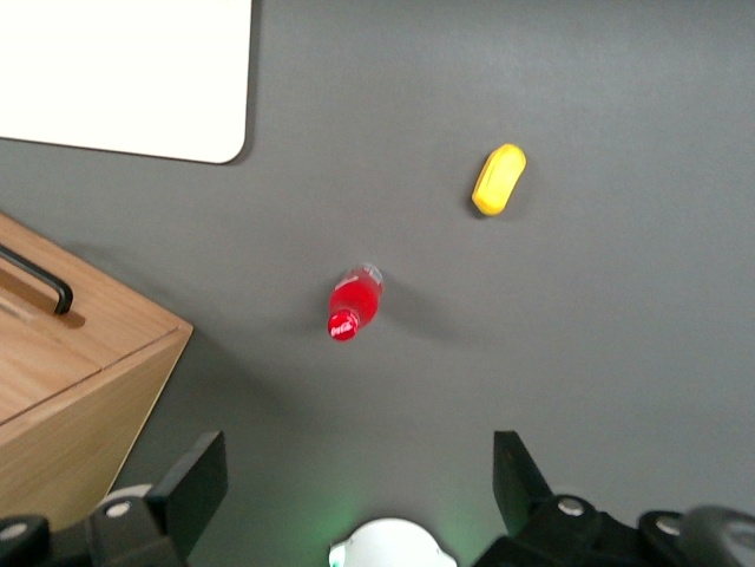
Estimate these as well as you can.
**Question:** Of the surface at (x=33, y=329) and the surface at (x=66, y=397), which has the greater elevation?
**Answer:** The surface at (x=66, y=397)

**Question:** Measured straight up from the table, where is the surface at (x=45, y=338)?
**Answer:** 0.170m

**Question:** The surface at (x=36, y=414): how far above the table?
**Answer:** 0.255m

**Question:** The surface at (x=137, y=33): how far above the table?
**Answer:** 0.000m

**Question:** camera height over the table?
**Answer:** 0.567m

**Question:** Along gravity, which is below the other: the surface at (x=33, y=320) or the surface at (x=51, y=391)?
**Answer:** The surface at (x=33, y=320)

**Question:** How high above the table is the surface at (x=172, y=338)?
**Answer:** 0.049m

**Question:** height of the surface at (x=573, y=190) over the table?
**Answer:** 0.000m

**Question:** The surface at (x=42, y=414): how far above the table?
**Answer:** 0.252m

